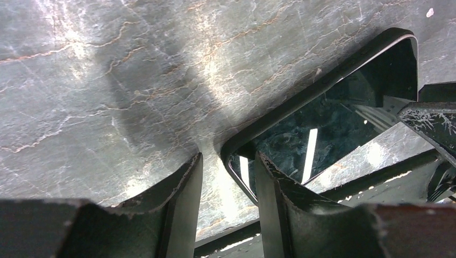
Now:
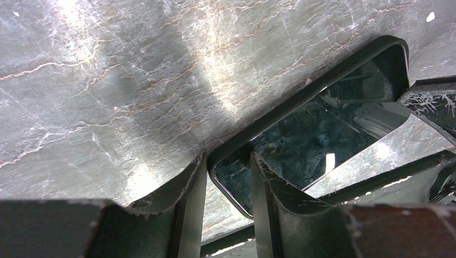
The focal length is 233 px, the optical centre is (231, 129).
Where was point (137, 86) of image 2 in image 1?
[159, 70]
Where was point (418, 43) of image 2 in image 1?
[418, 37]
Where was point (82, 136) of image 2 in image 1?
[102, 120]
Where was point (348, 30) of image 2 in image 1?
[356, 22]
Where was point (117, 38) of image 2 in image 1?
[143, 20]
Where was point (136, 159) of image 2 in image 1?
[153, 146]
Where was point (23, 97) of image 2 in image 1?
[48, 77]
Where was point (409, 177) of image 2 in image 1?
[409, 171]
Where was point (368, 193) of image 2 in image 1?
[371, 187]
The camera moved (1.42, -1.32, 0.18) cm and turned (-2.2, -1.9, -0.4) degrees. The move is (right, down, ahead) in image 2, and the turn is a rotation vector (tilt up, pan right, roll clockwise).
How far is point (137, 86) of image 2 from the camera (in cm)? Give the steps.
Same point in image 1: (159, 70)
Lens distortion: small
Without the rotation = (159, 70) rotated by (2.2, 1.9, 0.4) degrees = (167, 61)
Disparity in x = 167 - 137 = 30 px
Pixels from centre = 167 - 231 = -64 px
Depth = (focal length × move right - pixels from centre × move ahead) / disparity = (233 × 1.42 - (-64) × 0.18) / 30 = (330.86 - (-11.52)) / 30 = 342.38 / 30 = 11.4 cm
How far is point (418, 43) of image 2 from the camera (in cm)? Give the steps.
Same point in image 1: (418, 37)
Lens distortion: small
Without the rotation = (418, 37) rotated by (2.2, 1.9, 0.4) degrees = (435, 25)
Disparity in y = 25 - 43 = -18 px
Pixels from centre = 25 - 129 = -104 px
Depth = (focal length × move down - pixels from centre × move ahead) / disparity = (233 × (-1.32) - (-104) × 0.18) / (-18) = (-307.56 - (-18.72)) / (-18) = -288.84 / (-18) = 16.0 cm
